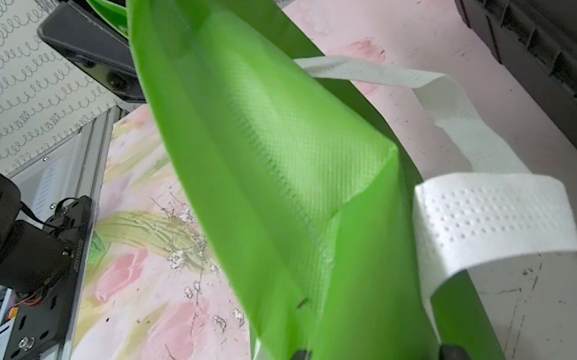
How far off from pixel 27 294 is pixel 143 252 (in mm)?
145

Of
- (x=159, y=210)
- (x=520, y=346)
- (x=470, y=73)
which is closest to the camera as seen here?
(x=520, y=346)

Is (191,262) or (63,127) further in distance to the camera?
(63,127)

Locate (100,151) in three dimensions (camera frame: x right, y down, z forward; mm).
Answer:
(-284, -46, 702)

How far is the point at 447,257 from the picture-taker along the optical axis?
8.9 centimetres

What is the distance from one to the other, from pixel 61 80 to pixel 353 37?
0.500m

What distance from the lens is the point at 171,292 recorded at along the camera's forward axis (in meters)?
0.437

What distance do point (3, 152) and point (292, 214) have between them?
83.5 cm

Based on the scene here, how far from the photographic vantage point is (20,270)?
0.517 m

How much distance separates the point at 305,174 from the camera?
11.9 centimetres

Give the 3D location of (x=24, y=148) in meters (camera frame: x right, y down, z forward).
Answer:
(-0.443, -0.056, 0.806)

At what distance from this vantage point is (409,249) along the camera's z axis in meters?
0.095

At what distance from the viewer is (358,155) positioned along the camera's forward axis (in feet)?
0.370

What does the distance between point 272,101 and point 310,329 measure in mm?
63

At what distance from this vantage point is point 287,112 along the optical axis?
4.93 inches

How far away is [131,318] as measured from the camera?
0.449 meters

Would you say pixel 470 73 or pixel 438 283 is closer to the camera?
pixel 438 283

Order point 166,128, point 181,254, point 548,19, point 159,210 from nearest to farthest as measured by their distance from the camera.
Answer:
point 166,128 → point 548,19 → point 181,254 → point 159,210

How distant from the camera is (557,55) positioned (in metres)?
0.191

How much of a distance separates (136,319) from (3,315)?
0.213 metres

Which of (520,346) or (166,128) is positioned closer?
(166,128)

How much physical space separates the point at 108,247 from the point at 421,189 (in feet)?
1.672

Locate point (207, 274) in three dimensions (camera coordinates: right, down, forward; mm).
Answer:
(-73, 83, 423)
